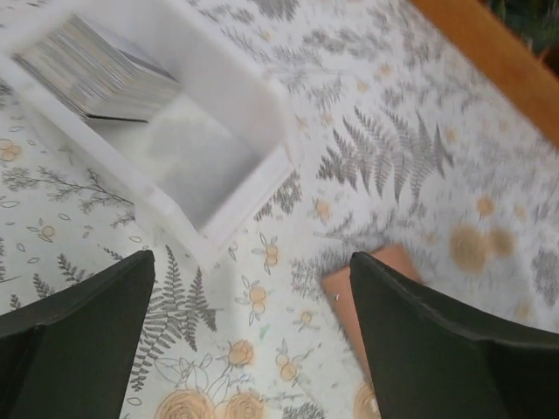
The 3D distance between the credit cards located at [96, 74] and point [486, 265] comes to 37 cm.
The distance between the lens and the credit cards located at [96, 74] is 22 cm.
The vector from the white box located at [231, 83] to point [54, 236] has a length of 16 cm.
